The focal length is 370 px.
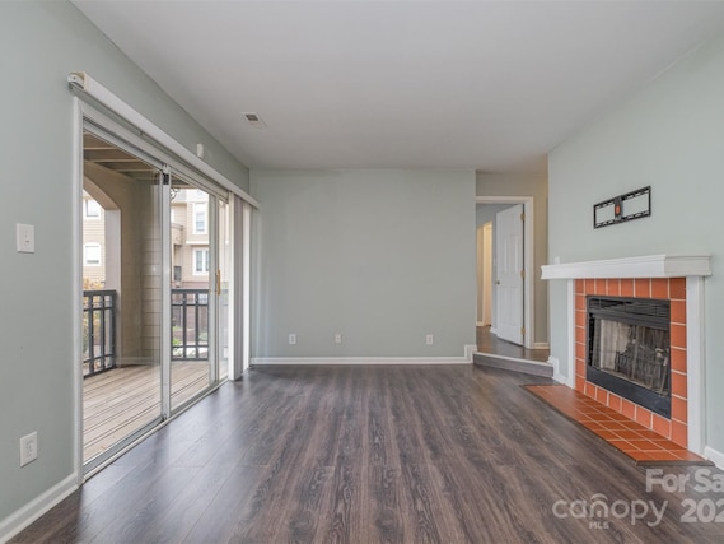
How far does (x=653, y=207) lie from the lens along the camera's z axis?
2629 millimetres

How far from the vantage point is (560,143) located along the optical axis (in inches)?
152

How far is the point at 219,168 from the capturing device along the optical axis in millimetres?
3915

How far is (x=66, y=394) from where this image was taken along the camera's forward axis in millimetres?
1918

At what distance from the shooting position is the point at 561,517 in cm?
169

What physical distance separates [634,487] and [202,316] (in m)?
3.70

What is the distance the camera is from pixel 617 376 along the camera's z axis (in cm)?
302

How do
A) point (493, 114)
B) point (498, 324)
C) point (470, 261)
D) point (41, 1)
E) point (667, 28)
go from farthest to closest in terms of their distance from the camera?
point (498, 324)
point (470, 261)
point (493, 114)
point (667, 28)
point (41, 1)

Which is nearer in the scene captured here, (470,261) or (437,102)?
(437,102)

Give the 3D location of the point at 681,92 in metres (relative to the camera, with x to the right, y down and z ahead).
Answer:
(2.09, -1.18, 2.39)

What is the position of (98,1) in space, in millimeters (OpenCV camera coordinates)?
(-1346, -1380, 1933)

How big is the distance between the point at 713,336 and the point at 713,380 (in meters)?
0.26

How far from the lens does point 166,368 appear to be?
2894 millimetres

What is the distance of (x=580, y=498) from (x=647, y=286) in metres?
1.66

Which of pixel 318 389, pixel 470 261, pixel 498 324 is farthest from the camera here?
pixel 498 324

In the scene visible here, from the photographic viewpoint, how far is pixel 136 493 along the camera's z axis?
1931 millimetres

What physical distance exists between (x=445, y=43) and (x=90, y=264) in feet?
8.26

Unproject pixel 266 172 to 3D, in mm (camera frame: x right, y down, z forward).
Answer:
(-1244, -1295, 4885)

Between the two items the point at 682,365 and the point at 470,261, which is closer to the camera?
the point at 682,365

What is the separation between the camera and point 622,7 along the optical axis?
191 cm

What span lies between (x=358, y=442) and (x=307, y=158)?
10.4 ft

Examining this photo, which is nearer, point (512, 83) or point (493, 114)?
point (512, 83)

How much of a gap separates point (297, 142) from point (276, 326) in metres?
2.32
